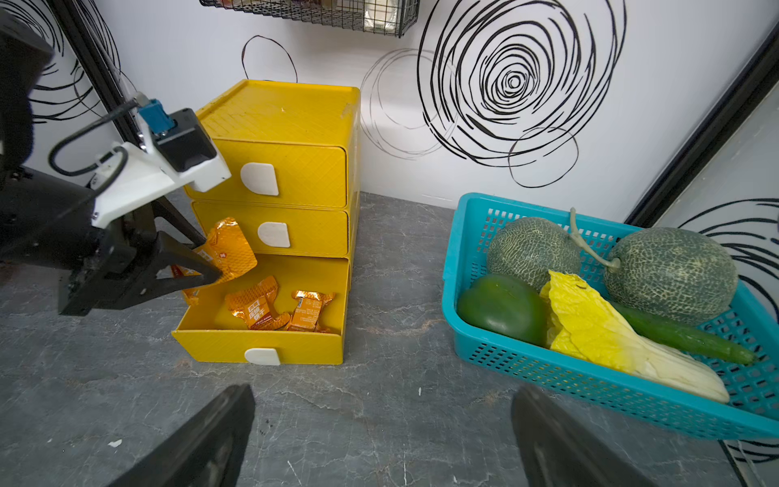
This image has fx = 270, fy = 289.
Which way is the face-up packet near [257, 309] from the gripper, left or right?
left
Shift the hand to face the chest near [291, 109]: how much over and up or down?
left by 120 mm, up by 75 mm
My fingers vs the bottom drawer near [295, 347]: how far apart, left to right?
left by 102 mm
In which lateral direction, left or right, does the back-up packet near [309, 312] sit relative to the gripper?
left
gripper has to go left to reach the held packet near [229, 248]? (Y/N)
Y
How far forward until the jaws are level with the bottom drawer near [295, 347]?
about 169 mm
